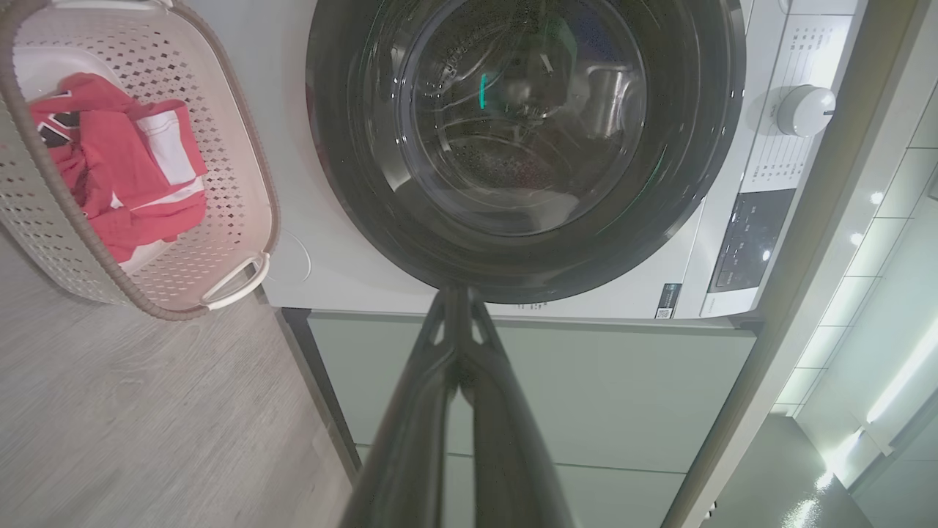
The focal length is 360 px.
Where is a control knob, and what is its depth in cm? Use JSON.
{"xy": [805, 111], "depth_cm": 39.9}
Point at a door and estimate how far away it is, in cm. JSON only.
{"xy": [689, 147], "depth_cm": 41.5}
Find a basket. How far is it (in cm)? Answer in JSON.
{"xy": [242, 169], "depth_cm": 49.3}
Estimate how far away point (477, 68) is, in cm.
46.9
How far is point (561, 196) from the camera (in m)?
0.500
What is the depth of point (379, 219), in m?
0.507
